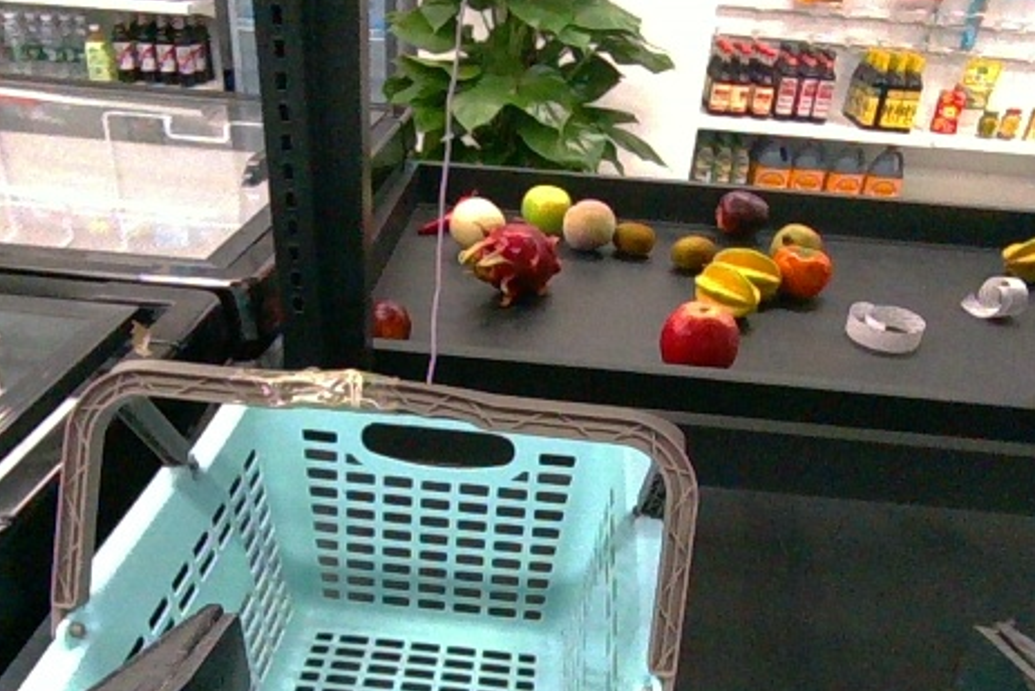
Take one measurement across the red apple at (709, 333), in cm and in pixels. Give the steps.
Actual size ≈ 9.1 cm
Edge pixels: (663, 330), (738, 336)
Size in the image = √((738 - 663)² + (336 - 330)²) = 75 px
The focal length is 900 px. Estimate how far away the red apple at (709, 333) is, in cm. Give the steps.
Depth = focal length · actual size / size in the image = 900 · 9.1 / 75 = 109.2 cm
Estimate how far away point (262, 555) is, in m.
0.628
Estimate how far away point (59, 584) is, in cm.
40.8
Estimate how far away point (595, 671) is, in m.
0.523
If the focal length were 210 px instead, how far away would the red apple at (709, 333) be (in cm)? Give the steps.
Depth = focal length · actual size / size in the image = 210 · 9.1 / 75 = 25.5 cm
